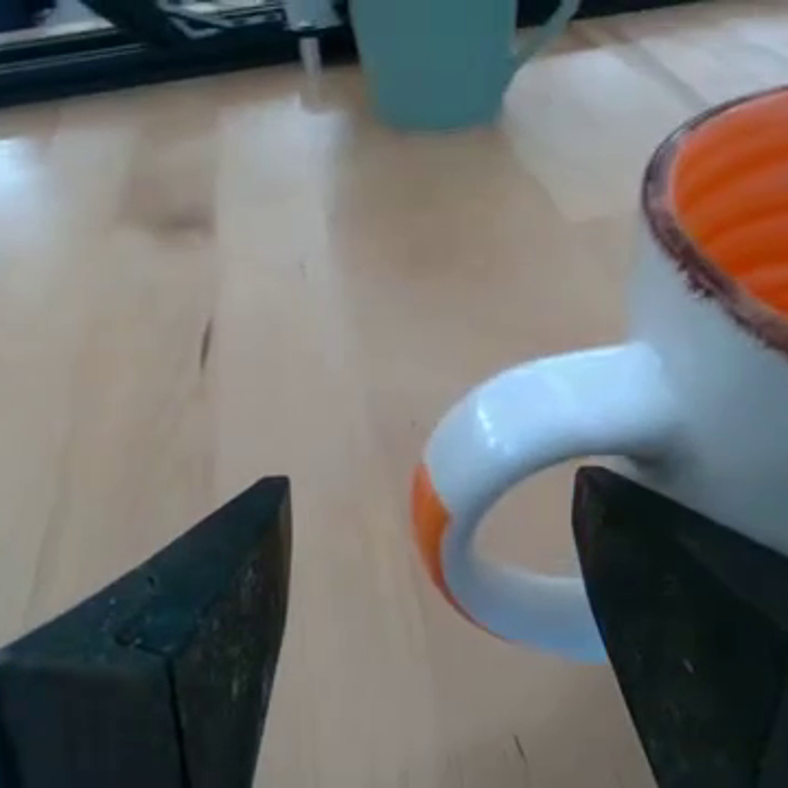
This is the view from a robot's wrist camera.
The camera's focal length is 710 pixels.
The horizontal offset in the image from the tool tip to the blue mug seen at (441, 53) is 3 cm right.
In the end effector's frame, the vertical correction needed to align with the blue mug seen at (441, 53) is 9 cm up.
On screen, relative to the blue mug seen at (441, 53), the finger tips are lower.
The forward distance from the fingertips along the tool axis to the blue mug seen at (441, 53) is 26 cm.
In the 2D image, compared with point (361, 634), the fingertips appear higher.
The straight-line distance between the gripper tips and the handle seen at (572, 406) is 3 cm.
